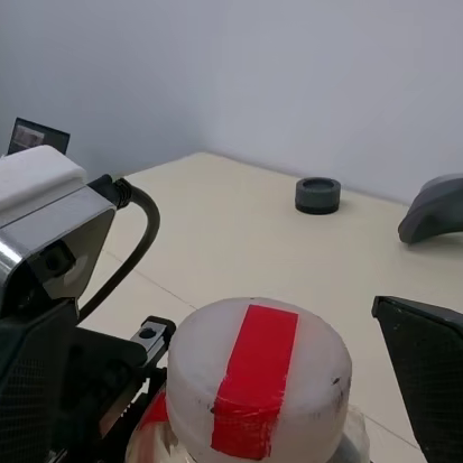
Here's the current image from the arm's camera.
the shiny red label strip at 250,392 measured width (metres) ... 0.011
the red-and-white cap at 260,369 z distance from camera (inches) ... 3.2
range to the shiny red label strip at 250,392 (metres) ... 0.078
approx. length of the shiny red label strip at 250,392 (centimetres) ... 3.1
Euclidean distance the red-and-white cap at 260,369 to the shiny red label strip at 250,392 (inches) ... 0.2
